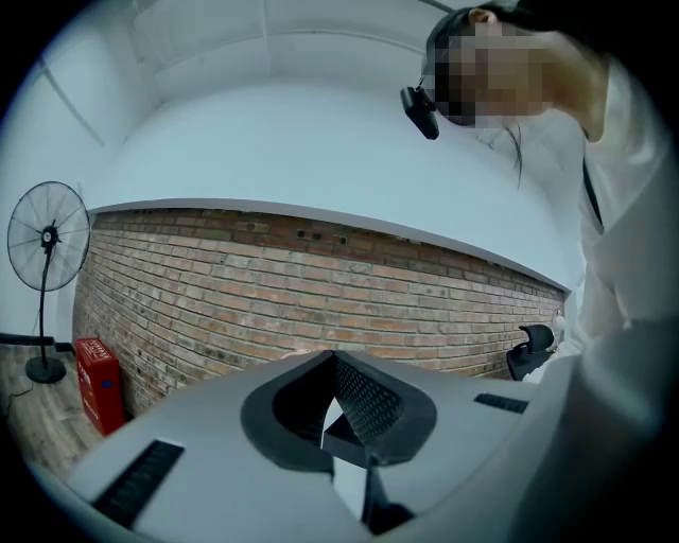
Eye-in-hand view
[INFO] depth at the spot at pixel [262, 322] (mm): 611
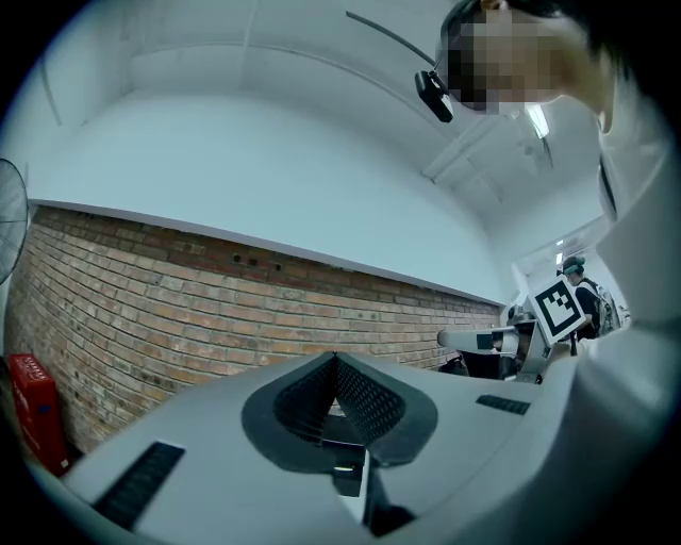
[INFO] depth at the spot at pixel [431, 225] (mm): 1286
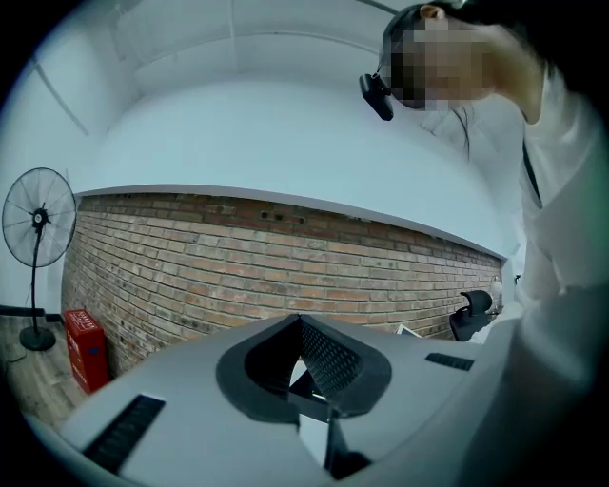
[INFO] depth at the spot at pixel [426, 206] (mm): 769
